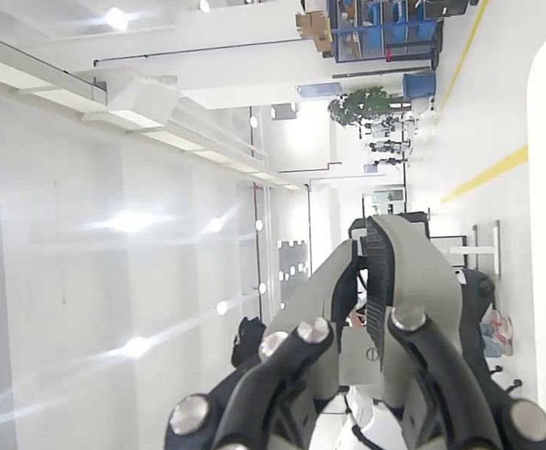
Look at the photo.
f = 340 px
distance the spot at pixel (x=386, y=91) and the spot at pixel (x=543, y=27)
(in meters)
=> 4.12 metres
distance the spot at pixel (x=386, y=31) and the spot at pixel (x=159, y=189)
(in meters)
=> 4.19 metres
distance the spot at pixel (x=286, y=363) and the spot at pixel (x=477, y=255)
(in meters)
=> 3.37 metres
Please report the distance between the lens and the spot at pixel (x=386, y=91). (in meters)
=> 5.50 metres
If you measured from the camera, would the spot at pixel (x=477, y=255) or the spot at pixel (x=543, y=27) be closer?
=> The spot at pixel (x=543, y=27)
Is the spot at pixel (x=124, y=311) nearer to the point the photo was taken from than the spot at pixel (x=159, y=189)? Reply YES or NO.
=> YES
